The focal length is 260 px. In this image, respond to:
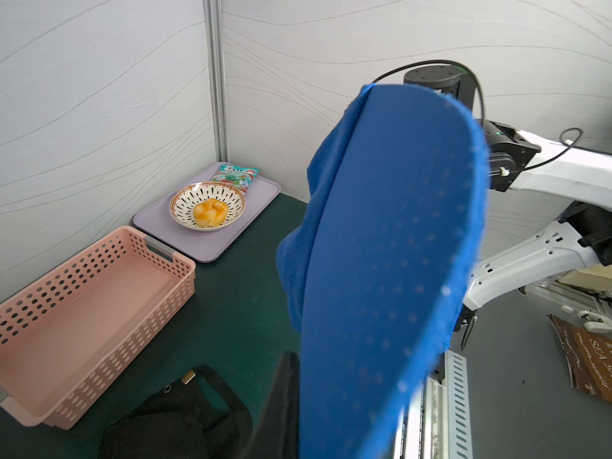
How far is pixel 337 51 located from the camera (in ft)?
2.045

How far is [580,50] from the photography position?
474 mm

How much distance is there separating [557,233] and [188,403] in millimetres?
646

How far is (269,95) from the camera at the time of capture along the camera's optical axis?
0.745 metres

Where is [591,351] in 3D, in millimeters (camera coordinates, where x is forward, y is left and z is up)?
(613, -664, -265)

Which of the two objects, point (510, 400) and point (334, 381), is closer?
point (334, 381)

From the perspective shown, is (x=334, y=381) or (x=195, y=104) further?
(x=195, y=104)

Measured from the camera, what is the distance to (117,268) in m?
0.567

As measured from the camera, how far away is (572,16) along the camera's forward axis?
1.490 ft

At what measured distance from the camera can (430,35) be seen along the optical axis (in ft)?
1.779

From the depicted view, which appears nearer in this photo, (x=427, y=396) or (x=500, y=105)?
(x=427, y=396)

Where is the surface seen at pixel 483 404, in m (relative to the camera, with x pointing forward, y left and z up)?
(0.501, -0.336, -0.311)

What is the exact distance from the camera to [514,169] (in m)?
0.293

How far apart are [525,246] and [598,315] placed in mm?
476

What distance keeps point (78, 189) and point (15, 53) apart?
233mm

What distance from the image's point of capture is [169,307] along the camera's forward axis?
0.492m

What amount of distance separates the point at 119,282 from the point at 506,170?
69.3cm

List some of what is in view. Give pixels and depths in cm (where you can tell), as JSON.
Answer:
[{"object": "brim", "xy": [389, 258]}, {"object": "flat lilac tray", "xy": [215, 248], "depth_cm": 64.7}, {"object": "pink slotted plastic basket", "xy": [71, 310], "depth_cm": 49.3}]
